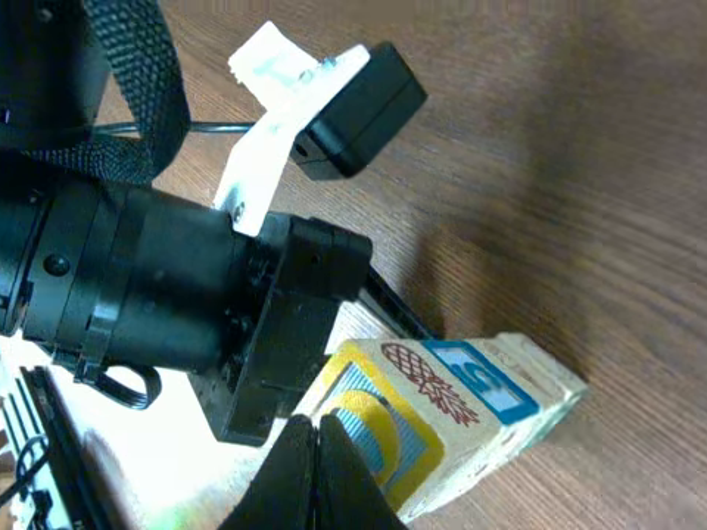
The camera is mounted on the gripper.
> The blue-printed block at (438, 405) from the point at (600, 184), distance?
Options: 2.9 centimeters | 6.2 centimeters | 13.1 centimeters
13.1 centimeters
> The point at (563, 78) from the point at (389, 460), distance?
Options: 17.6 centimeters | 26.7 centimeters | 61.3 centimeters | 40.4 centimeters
17.6 centimeters
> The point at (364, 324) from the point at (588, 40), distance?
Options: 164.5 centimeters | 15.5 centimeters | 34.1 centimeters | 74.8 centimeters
15.5 centimeters
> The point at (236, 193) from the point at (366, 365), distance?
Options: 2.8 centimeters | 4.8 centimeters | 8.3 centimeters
8.3 centimeters
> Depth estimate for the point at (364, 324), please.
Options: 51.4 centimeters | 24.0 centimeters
24.0 centimeters
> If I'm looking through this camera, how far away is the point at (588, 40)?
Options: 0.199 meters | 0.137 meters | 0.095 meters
0.199 meters
